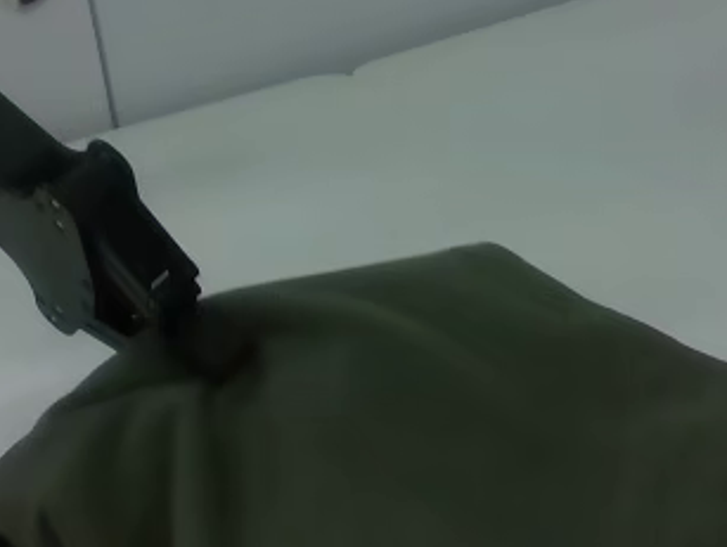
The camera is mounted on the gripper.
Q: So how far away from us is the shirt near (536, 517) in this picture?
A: Approx. 44.6 centimeters
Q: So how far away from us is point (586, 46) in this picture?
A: Approx. 95.5 centimeters
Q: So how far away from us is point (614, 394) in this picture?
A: Approx. 50.3 centimeters
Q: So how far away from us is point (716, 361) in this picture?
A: Approx. 51.8 centimeters
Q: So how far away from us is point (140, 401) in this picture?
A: Approx. 49.6 centimeters
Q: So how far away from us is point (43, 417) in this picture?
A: Approx. 51.5 centimeters
